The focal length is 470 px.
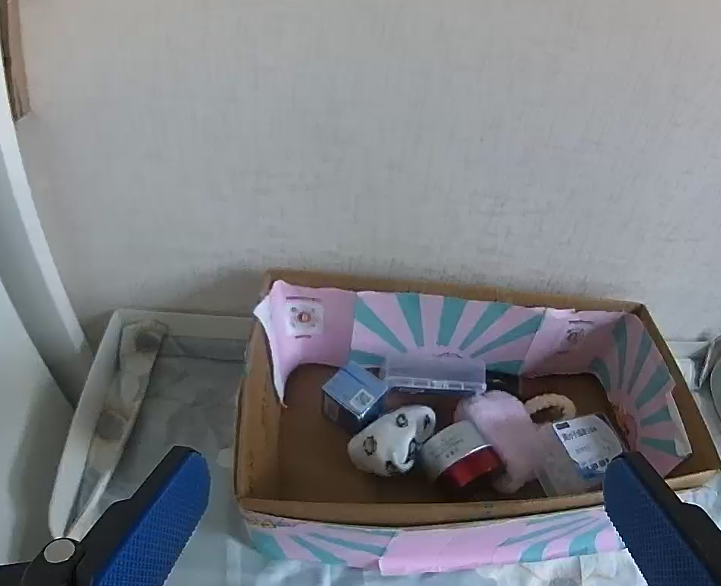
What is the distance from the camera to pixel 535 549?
0.274 metres

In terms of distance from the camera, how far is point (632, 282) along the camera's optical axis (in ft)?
1.209

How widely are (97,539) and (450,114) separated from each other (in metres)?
0.291

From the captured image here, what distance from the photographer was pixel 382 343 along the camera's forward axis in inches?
14.67

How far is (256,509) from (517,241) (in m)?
0.272

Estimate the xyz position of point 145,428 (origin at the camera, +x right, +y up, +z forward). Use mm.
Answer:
(-187, -110, 359)

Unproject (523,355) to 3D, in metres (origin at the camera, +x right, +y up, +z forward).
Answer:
(0.143, -0.053, 0.392)

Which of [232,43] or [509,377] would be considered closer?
[232,43]

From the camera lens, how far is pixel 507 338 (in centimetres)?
37.8

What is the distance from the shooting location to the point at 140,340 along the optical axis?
38.2 centimetres

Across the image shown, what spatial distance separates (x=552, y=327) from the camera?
37.5 cm

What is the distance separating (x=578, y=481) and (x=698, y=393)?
246 mm

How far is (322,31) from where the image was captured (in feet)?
0.805

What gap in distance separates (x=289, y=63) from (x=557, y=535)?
0.345 metres

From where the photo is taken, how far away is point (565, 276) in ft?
1.229

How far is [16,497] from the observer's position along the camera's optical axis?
1.004 ft

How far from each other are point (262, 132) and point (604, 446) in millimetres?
342

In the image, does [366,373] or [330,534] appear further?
[366,373]

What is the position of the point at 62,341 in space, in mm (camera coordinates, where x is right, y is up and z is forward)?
(-264, -33, 351)

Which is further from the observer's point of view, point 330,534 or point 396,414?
point 396,414

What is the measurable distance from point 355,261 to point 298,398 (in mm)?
122
